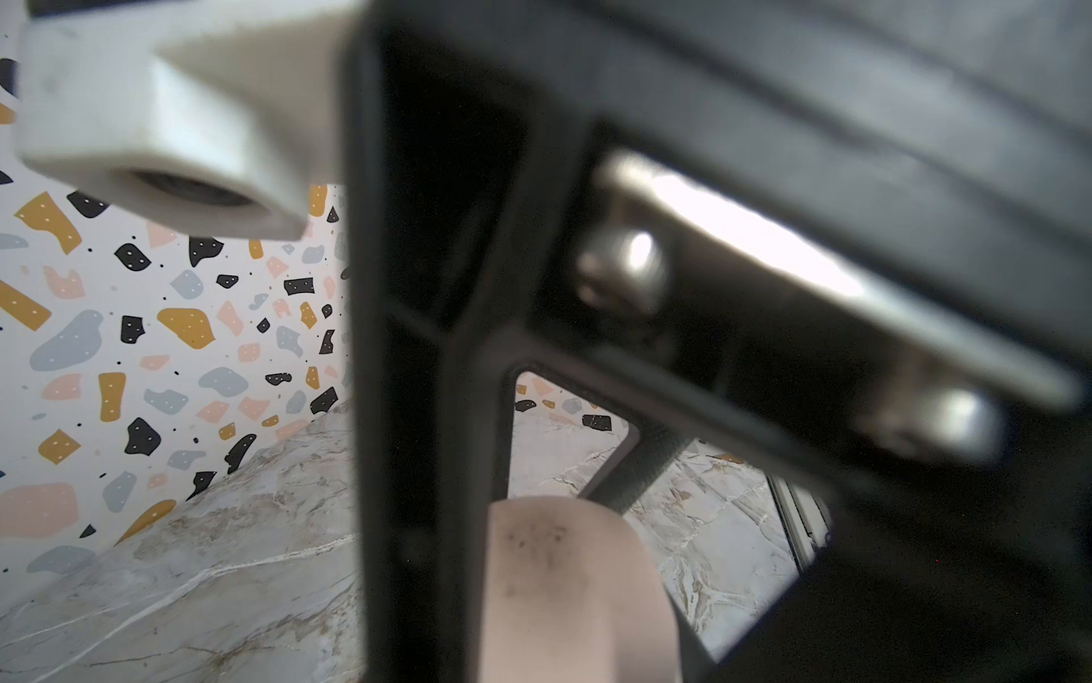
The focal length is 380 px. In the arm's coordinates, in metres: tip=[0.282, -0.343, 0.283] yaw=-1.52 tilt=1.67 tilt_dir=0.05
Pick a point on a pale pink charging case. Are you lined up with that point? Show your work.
Pale pink charging case: pixel (567, 592)
Spot straight below the gripper: below the picture
Gap right in the picture ≈ 0.004 m
Gap up in the picture ≈ -0.017 m (measured parallel to the ground, though from here the point appears above the landing spot)
Picture right, in the arm's axes = (cos(yaw), sin(yaw)) = (cos(-1.52), sin(-1.52)) = (0.051, -0.999)
Picture up, in the arm's axes = (-sin(yaw), cos(yaw)) = (0.999, 0.051)
Move = gap right · picture right + gap up · picture up = 0.004 · (0.051, -0.999) + (-0.017) · (0.999, 0.051) = (-0.017, -0.005) m
Target = tip + move = (0.282, -0.343) + (-0.017, -0.005) = (0.265, -0.348) m
Length of the move = √((-0.017)² + (-0.005)²) = 0.018 m
Lined up (within 0.02 m)? 0.018 < 0.02, so yes
